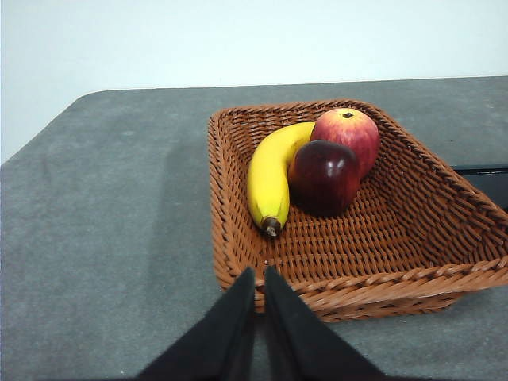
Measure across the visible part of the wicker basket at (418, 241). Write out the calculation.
Actual size ≈ 19.1 cm
Edges: (212, 218), (489, 200)
Apparent size = √((489 − 212)² + (218 − 200)²) = 278 px
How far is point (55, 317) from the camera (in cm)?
25.2
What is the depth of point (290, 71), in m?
0.703
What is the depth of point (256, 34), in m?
0.659
